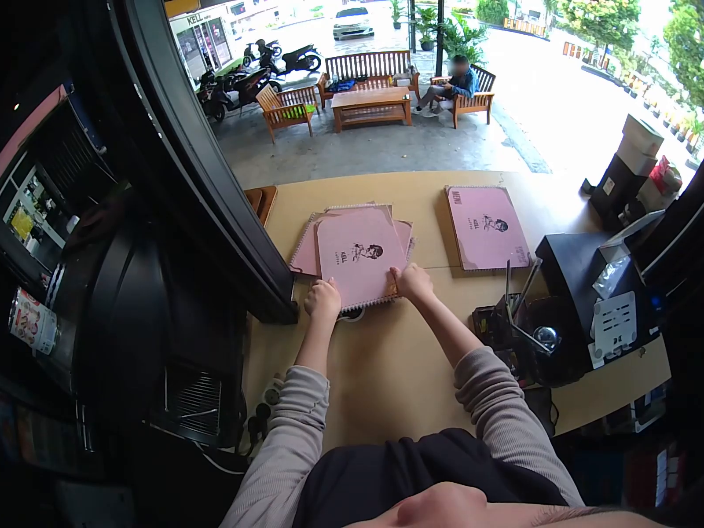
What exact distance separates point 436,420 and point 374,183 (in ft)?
2.442

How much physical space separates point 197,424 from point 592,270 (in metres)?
1.053

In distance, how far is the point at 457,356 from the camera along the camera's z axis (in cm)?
42.5

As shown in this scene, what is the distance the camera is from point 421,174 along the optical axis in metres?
0.877

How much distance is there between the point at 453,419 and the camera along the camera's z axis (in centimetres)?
47.9

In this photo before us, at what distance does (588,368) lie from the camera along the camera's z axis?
39.1 cm

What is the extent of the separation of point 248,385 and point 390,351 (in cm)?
35.0

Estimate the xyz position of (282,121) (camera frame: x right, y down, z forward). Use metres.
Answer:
(-0.996, -1.949, 3.279)

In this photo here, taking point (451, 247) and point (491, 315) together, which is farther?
point (451, 247)

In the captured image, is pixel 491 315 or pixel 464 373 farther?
pixel 491 315

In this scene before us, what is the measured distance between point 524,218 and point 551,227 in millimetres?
98

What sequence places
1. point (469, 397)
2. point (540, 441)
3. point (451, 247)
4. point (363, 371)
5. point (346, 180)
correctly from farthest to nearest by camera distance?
point (346, 180) > point (451, 247) > point (363, 371) > point (469, 397) > point (540, 441)

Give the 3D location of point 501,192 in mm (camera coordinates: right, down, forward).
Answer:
(473, -237, 751)

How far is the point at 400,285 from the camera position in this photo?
0.572 m

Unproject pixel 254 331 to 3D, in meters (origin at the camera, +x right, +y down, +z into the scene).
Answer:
(-0.255, 0.172, 0.656)

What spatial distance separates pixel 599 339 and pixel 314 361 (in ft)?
2.037

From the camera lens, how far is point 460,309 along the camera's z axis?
60.2cm

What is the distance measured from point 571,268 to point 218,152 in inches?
31.52

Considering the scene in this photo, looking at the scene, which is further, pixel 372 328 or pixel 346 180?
pixel 346 180

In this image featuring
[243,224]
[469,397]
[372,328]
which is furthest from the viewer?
[372,328]

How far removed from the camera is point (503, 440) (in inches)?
9.61

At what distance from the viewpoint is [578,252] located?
1.757 feet

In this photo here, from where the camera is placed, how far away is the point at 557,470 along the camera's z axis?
0.161 metres
